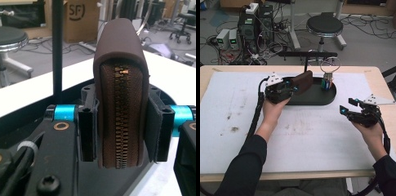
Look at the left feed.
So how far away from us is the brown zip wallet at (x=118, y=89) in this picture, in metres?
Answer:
0.084 m
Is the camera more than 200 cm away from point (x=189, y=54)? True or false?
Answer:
True
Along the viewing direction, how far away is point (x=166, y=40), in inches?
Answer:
122.0 in
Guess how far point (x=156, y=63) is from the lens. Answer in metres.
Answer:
0.468 m
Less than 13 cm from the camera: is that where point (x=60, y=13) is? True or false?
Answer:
False
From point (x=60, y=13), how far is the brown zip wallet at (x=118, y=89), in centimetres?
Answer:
14.0 cm
